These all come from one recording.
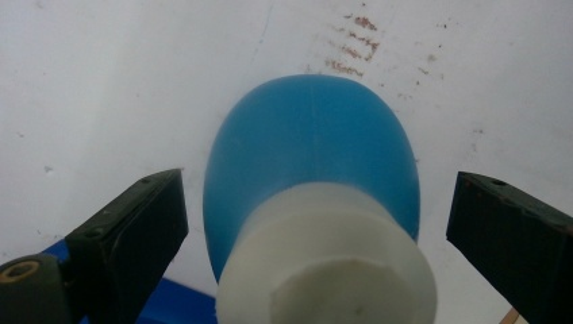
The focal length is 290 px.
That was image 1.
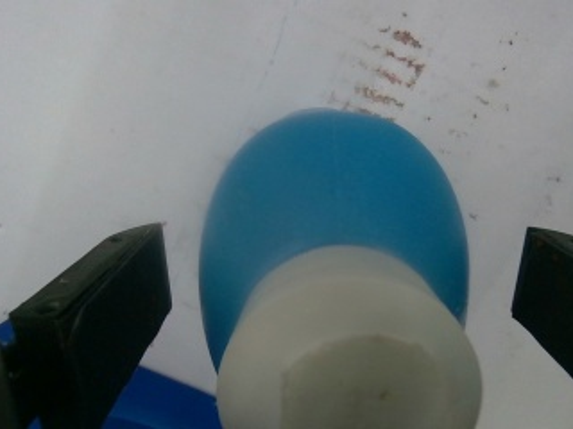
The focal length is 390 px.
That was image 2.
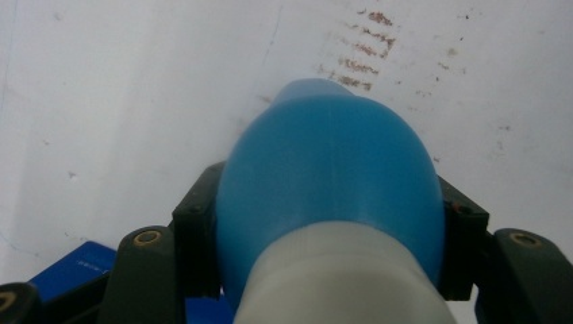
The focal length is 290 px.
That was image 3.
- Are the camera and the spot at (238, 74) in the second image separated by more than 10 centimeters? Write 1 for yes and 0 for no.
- 1
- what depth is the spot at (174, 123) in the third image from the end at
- 22.9 centimeters.
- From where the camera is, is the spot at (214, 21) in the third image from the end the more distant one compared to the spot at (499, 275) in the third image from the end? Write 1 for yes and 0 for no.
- 1
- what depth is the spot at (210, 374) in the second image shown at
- 27.4 centimeters.
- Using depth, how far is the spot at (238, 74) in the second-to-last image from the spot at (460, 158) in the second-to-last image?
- 14.4 centimeters.
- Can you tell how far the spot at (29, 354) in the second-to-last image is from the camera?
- 6.1 centimeters.
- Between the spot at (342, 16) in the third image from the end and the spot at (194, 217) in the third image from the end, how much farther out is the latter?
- 3.5 centimeters.
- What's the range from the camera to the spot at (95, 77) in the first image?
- 21.8 centimeters.
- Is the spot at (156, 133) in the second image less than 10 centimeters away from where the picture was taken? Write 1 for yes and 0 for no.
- 0
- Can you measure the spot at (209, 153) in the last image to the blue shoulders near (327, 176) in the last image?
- 18.3 centimeters.
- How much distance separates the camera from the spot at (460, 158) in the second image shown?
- 23.7 centimeters.
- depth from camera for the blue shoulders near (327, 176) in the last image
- 6.8 centimeters.
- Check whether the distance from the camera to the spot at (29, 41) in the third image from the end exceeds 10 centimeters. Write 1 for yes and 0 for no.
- 1
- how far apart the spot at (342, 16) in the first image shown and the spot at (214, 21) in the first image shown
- 9.4 centimeters.
